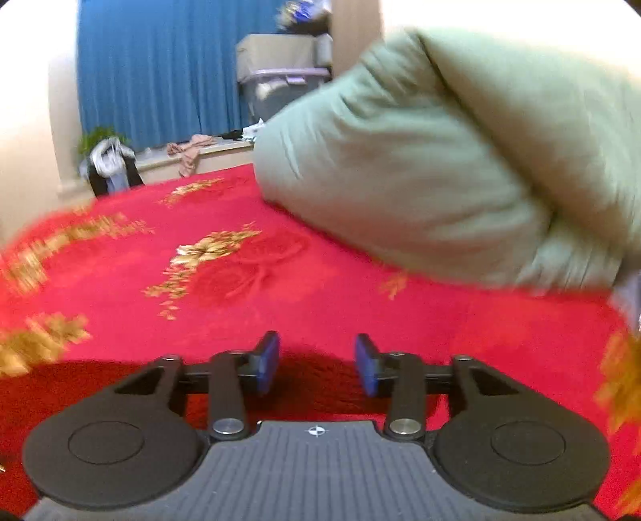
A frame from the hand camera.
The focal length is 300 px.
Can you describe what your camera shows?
My black and grey gripper is in front of a bright red, floral-patterned cover with a puffy pale green bundle of bedding on it, and there is a blue curtain, a plant and some storage boxes in the background.
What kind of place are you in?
It looks like a bedroom, with a blue curtain and storage boxes by a window ledge.
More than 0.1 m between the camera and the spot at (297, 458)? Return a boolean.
false
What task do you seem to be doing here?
Possibly handling or folding bedding
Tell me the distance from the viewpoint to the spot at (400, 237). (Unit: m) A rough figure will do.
approximately 0.51 m
